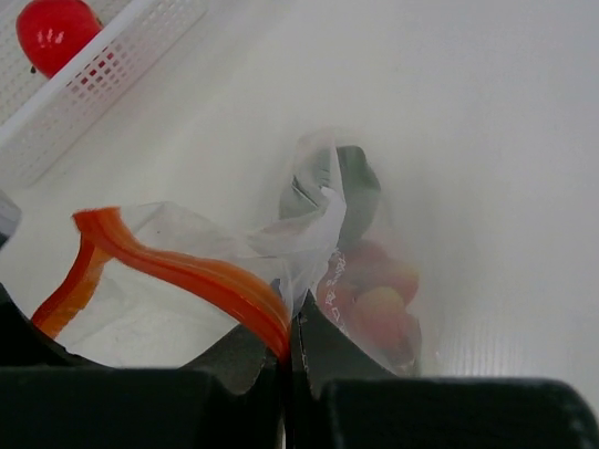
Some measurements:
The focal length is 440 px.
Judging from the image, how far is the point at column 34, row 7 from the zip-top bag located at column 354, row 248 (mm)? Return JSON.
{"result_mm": 358}
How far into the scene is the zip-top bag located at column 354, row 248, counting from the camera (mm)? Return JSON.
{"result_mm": 375}
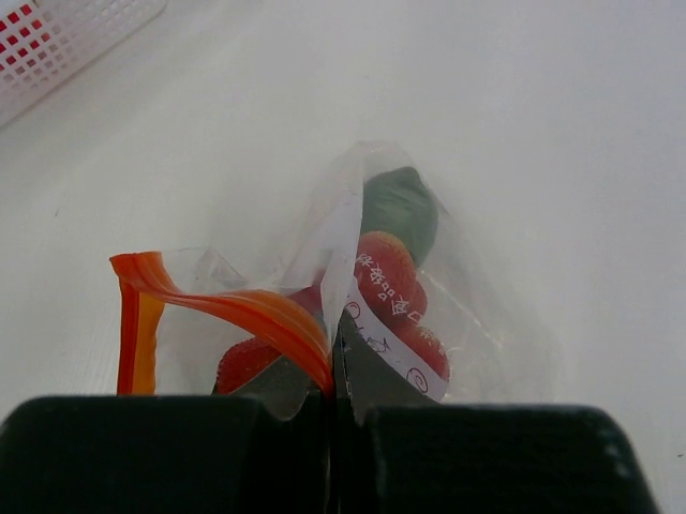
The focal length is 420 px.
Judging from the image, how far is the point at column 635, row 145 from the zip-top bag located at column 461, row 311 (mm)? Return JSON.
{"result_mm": 231}
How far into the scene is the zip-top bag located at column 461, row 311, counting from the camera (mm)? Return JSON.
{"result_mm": 321}
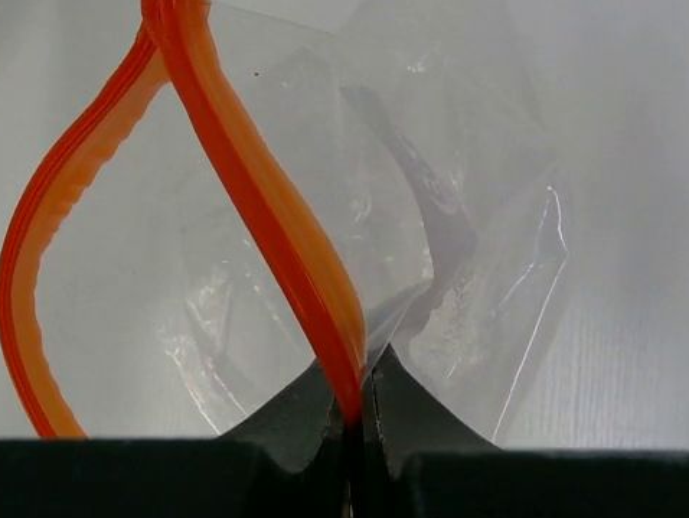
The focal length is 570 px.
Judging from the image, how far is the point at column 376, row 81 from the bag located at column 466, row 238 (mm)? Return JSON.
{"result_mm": 98}
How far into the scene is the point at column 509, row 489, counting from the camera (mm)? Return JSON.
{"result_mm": 31}
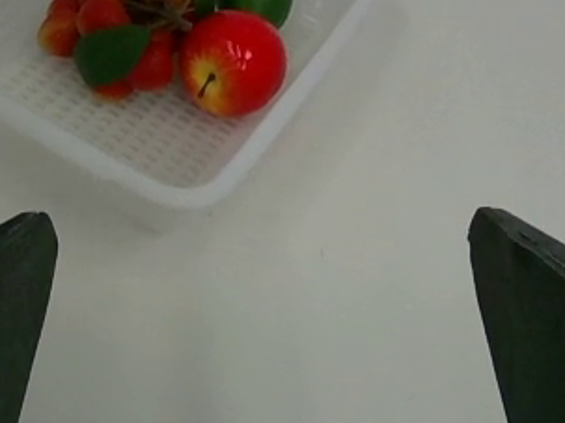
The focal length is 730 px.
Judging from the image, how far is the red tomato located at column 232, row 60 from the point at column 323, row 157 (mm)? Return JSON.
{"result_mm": 115}
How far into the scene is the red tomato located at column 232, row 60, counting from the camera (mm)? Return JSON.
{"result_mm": 521}
